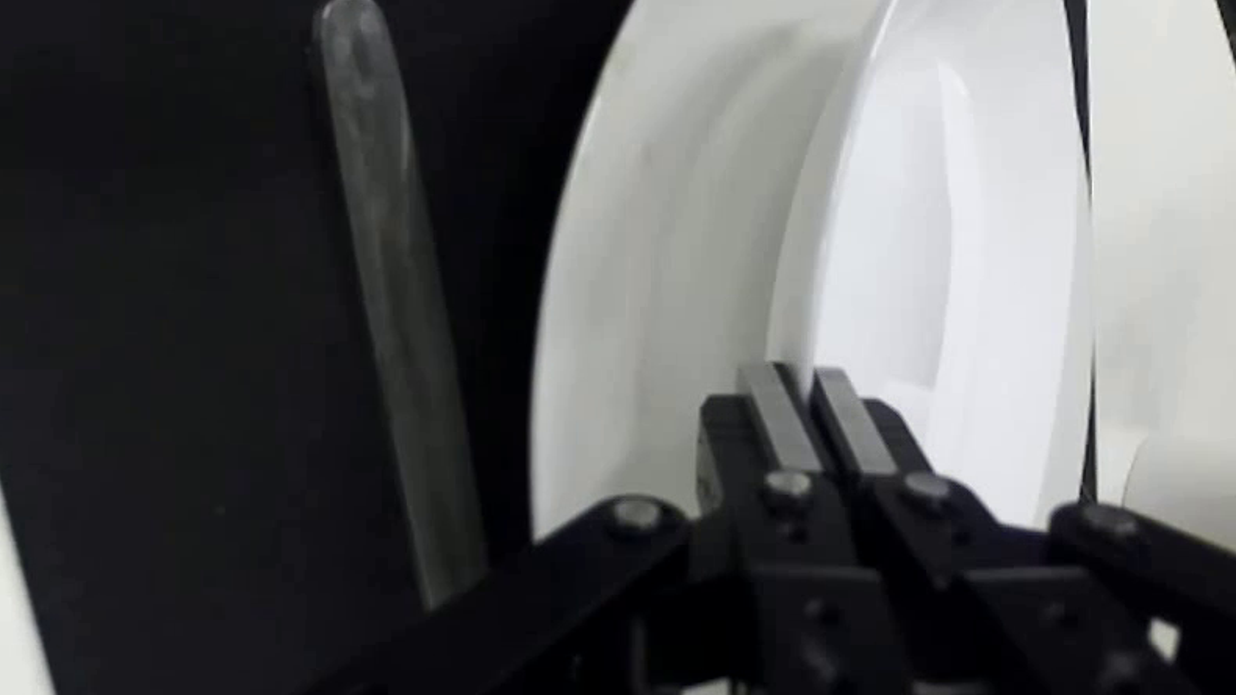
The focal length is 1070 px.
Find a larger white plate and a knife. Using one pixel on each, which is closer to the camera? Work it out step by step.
Larger white plate: pixel (678, 212), depth ≈ 20.0 cm
Knife: pixel (396, 277), depth ≈ 17.1 cm
Compare the depths: 17.1 < 20.0
Closer: knife
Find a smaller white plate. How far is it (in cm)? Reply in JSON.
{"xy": [953, 136], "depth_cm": 27.0}
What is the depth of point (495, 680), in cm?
9.2
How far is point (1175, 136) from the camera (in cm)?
46.3
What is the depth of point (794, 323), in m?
0.173
